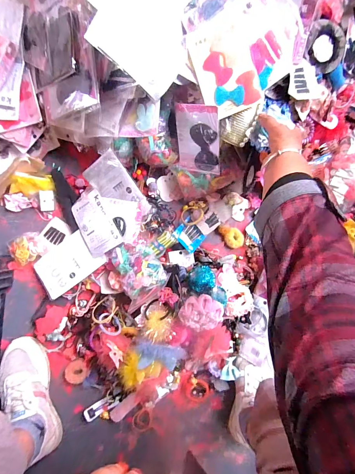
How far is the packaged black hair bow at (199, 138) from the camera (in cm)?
51.7
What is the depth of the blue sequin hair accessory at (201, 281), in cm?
57.8
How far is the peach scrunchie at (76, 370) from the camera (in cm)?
58.3
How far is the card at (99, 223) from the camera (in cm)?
56.7
